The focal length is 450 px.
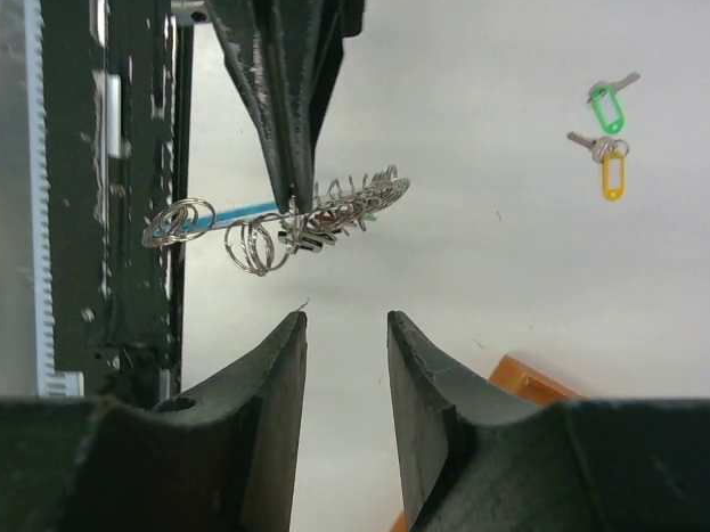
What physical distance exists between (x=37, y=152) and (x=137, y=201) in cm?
9.6

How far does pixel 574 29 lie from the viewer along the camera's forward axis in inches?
16.63

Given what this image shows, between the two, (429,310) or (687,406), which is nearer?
(687,406)

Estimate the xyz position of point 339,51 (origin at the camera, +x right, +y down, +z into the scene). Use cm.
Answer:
(-0.7, -9.0, 18.7)

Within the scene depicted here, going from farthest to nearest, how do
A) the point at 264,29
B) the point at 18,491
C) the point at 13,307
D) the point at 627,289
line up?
1. the point at 627,289
2. the point at 13,307
3. the point at 264,29
4. the point at 18,491

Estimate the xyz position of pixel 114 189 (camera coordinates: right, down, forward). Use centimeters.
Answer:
(-22.5, -7.1, 41.2)

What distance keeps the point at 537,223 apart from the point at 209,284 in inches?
13.26

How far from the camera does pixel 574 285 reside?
47.0 cm

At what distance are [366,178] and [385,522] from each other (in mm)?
386

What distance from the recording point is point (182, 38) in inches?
15.60

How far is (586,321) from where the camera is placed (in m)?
0.478

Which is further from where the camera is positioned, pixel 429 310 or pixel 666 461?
pixel 429 310

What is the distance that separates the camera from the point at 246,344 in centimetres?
45.4

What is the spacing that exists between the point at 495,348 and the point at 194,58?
0.412 meters

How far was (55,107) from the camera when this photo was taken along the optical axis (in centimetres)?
39.5

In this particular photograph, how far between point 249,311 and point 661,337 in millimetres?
450

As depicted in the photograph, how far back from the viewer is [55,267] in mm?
420

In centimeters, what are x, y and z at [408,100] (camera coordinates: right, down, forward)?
(5.1, -15.7, 42.3)

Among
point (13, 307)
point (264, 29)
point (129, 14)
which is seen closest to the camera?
point (264, 29)

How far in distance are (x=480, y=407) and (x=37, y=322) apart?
48.8cm

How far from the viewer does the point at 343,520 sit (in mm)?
499

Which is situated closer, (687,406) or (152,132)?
(687,406)

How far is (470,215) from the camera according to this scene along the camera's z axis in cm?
44.8
